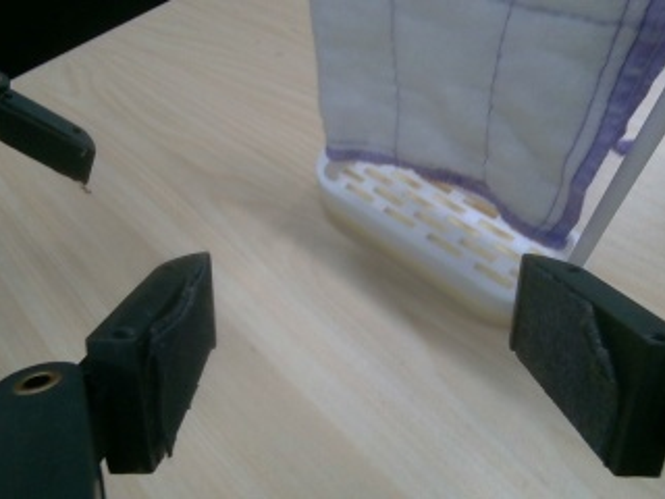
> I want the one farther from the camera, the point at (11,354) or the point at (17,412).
The point at (11,354).
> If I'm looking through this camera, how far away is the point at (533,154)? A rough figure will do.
Approximately 17 centimeters.
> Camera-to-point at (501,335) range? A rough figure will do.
Approximately 23 centimeters.
